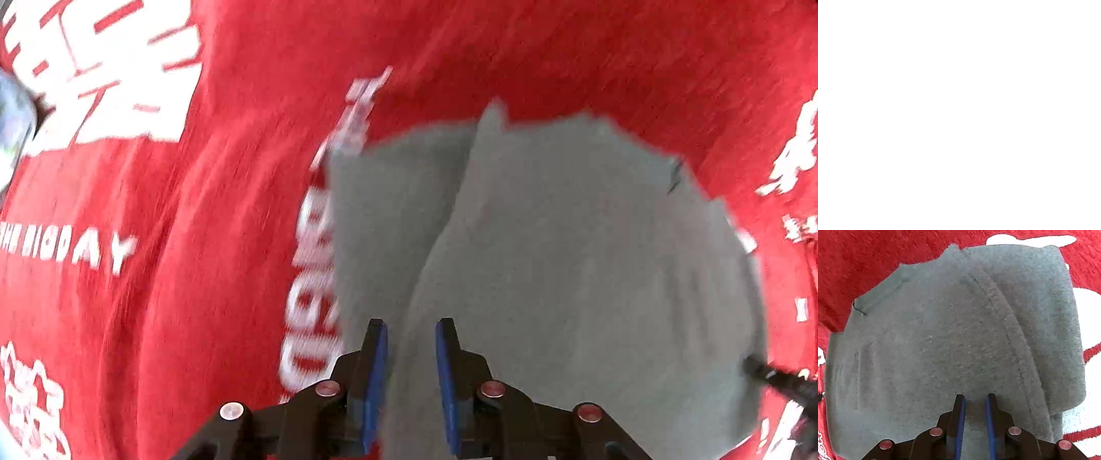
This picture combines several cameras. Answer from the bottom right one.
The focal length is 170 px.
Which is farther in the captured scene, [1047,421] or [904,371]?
[904,371]

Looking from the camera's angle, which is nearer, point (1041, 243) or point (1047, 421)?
point (1047, 421)

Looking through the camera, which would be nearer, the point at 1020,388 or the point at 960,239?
the point at 1020,388

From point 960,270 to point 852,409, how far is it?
0.752 ft

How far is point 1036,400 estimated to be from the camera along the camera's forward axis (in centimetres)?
10.2

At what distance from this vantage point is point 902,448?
70 millimetres

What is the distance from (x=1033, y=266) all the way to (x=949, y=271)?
3.60 inches

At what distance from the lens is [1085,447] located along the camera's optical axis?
0.278ft

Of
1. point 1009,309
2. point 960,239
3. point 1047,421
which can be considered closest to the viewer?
point 1047,421

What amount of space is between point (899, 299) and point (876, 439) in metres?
0.178

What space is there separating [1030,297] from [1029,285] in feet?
0.040

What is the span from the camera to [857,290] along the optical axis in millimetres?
247

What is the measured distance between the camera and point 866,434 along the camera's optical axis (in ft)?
0.528

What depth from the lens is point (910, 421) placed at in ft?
0.458

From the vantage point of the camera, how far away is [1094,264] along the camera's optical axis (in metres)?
0.116

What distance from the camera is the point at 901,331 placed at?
0.184 meters

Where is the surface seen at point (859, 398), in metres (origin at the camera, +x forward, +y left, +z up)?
(0.184, 0.135, -0.067)

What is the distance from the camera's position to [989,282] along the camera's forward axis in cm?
14.5

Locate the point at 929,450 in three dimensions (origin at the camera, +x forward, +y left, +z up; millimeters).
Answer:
(64, 15, -48)

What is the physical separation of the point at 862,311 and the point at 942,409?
230 mm

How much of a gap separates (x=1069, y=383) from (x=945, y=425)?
0.089 m

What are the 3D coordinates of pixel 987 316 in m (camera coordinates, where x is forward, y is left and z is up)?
(0.137, -0.023, 0.024)

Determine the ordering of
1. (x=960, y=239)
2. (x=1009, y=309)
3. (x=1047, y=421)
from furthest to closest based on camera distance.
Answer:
(x=960, y=239) > (x=1009, y=309) > (x=1047, y=421)
